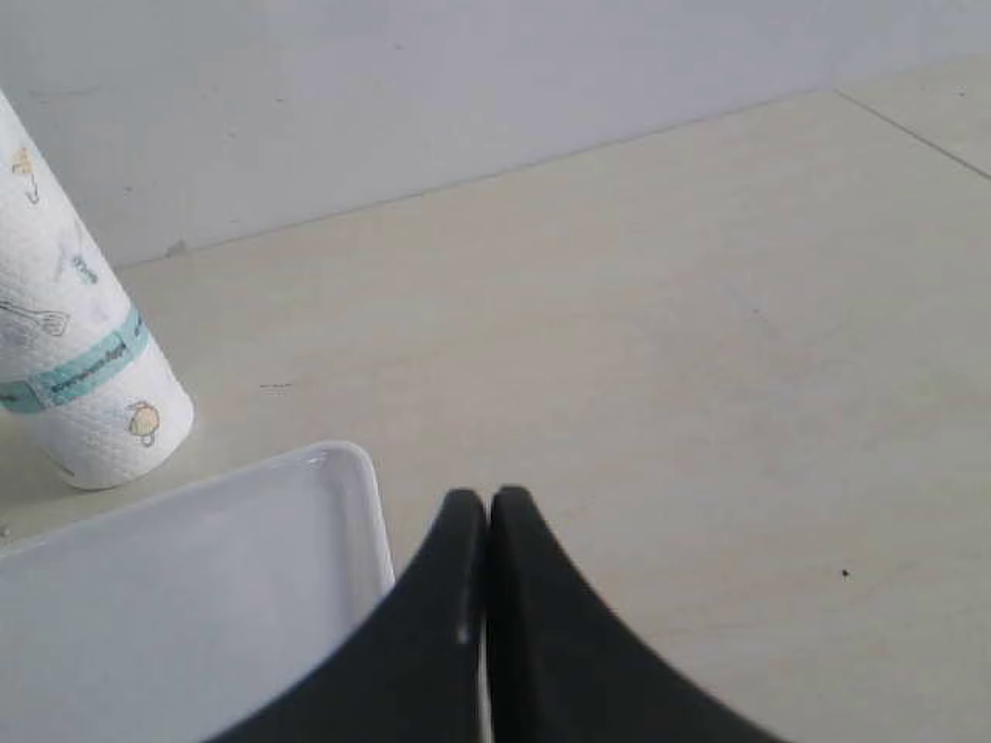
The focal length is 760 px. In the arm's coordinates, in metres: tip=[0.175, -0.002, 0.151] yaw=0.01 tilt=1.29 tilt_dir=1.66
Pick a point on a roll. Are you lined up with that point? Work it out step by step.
Roll: at (70, 332)
Spot straight below the gripper: below the image
Gap right in the image: about -0.234 m
Gap up in the image: about 0.229 m
Image right, in the arm's axes = (cos(yaw), sin(yaw)) = (cos(0.01), sin(0.01)) = (1.000, 0.010)
Image up, in the arm's axes = (-sin(yaw), cos(yaw)) = (-0.010, 1.000)
Move = gap right * image right + gap up * image up = -0.234 * (1.000, 0.010) + 0.229 * (-0.010, 1.000) = (-0.236, 0.227) m
Goal = tip + move = (0.175, -0.002) + (-0.236, 0.227) = (-0.061, 0.225) m
Distance to move = sqrt((-0.236)^2 + 0.227^2) = 0.327 m
Lined up (within 0.02 m)? 0.327 >= 0.02, so no
